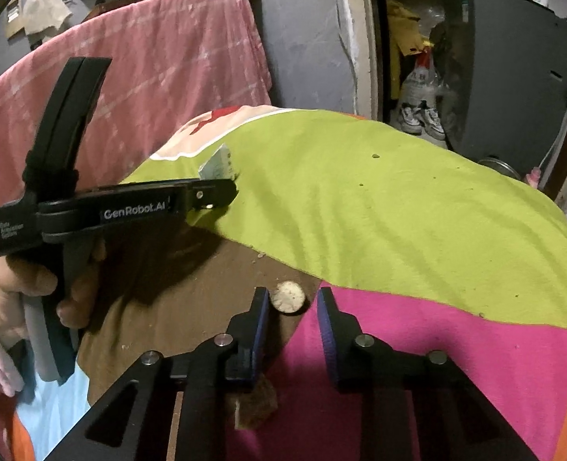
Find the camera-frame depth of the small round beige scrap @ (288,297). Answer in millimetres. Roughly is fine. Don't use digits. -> one hundred twenty-one millimetres
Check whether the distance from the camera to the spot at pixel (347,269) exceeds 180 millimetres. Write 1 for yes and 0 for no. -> 0
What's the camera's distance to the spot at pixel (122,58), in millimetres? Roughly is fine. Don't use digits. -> two hundred fifteen millimetres
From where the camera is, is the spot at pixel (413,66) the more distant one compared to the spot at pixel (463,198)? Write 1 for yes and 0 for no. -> 1
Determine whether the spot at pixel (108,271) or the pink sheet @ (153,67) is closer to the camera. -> the spot at pixel (108,271)
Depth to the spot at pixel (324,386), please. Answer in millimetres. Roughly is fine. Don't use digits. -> eighty-nine millimetres
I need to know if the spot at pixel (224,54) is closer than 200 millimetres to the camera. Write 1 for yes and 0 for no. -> 0
